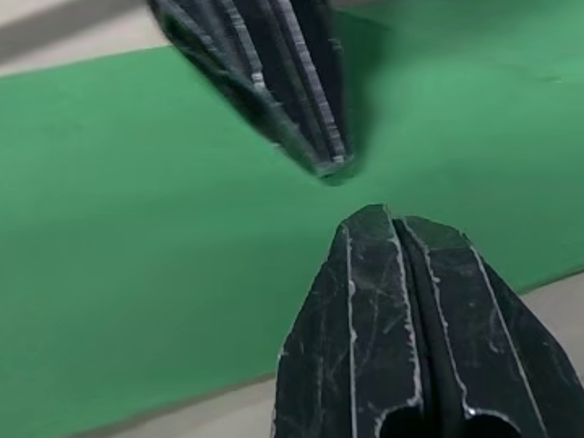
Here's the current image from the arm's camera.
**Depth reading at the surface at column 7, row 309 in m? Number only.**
0.110

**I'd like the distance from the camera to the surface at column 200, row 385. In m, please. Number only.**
0.100

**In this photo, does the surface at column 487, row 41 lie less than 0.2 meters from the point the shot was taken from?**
Yep.

